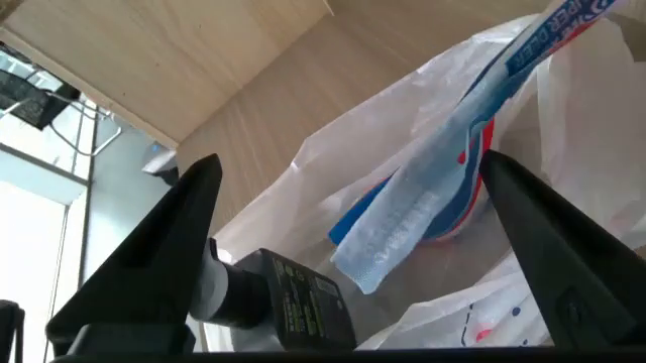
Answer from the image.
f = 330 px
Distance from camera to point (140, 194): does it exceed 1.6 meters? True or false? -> true
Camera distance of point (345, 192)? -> 0.288 meters
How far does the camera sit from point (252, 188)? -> 0.393 meters
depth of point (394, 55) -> 0.381 meters
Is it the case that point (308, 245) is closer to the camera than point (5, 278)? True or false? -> true
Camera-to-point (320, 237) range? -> 0.302 meters
